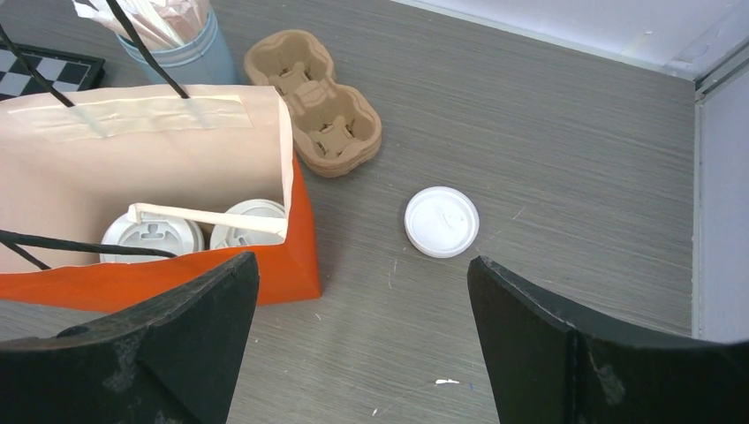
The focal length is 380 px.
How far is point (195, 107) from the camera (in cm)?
27.1
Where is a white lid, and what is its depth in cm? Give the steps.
Position in the image: (441, 211)
Endpoints: (404, 222), (478, 222)
Size in the image = 478 - 404 = 74 px
Physical size: about 9.2 cm
Depth = focal length * physical size / size in the image = 380 * 9.2 / 74 = 47.2 cm
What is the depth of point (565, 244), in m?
0.509
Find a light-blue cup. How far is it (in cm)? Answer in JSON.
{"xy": [199, 64], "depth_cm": 43.3}
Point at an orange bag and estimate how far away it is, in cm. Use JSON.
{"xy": [141, 145], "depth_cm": 30.7}
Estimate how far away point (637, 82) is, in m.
0.609
